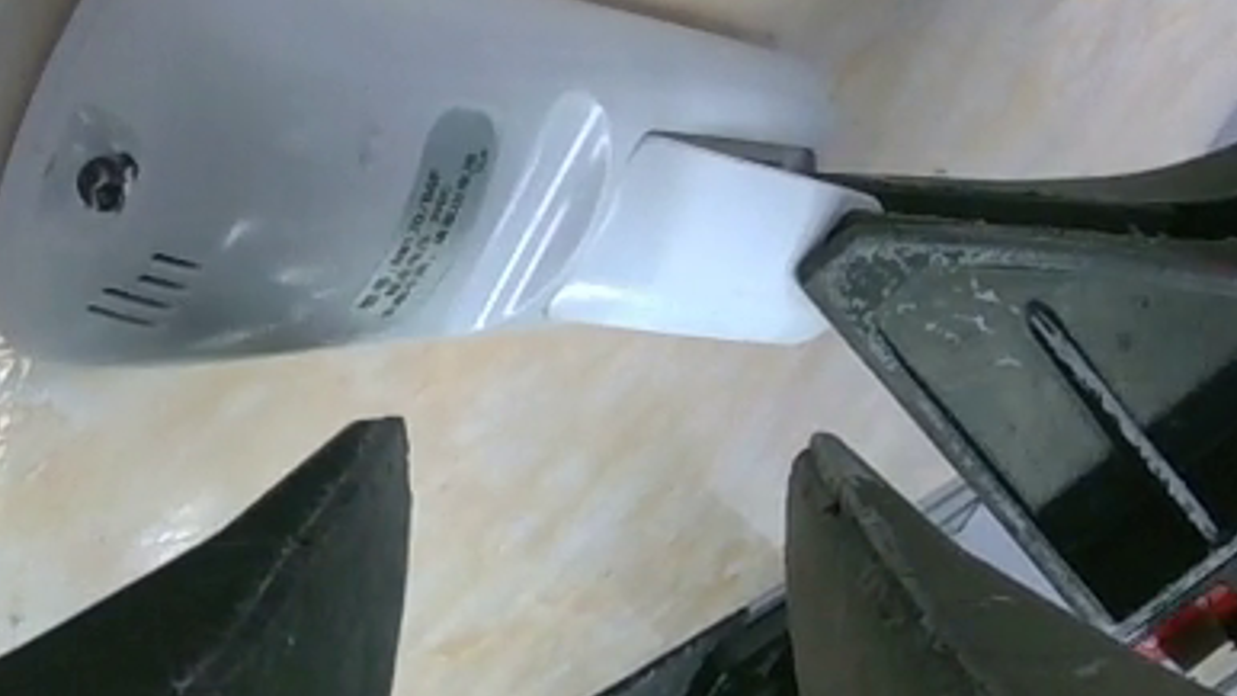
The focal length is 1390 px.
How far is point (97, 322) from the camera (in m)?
0.130
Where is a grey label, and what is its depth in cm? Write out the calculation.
Position in the image: (437, 222)
Edges: (391, 318), (481, 112)
Span in the image = √((481 - 391)² + (318 - 112)²) = 225 px
Physical span ≈ 2.4 cm
Depth = focal length × physical span / span in the image = 1390 × 2.4 / 225 = 14.8 cm
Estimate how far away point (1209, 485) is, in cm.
21.3
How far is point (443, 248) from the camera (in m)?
0.147
